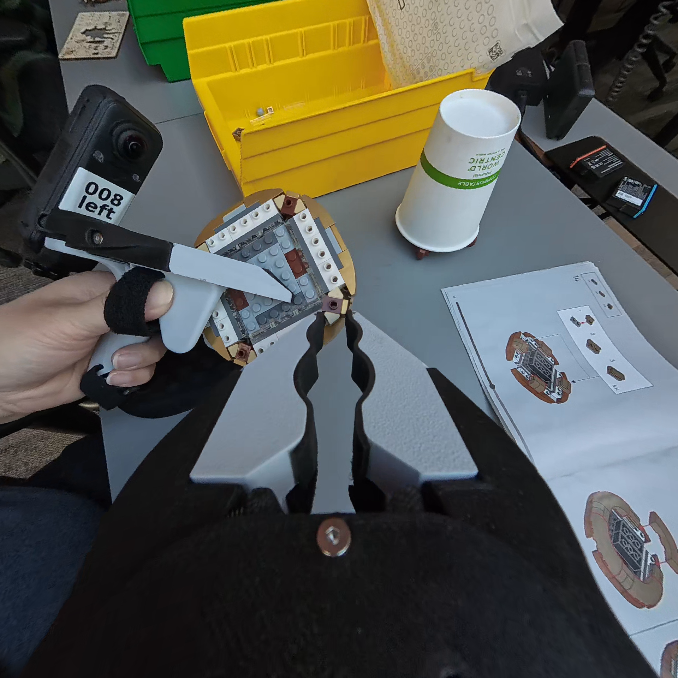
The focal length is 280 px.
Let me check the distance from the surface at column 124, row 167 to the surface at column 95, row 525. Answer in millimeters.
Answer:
282 millimeters
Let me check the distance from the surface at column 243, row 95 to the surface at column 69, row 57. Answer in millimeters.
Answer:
358 millimeters
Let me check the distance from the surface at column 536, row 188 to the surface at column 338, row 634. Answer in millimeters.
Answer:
476 millimeters
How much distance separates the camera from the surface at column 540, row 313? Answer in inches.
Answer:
11.6 inches
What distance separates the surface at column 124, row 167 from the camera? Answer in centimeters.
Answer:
19.5 centimeters
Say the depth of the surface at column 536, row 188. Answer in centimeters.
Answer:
36.6 centimeters
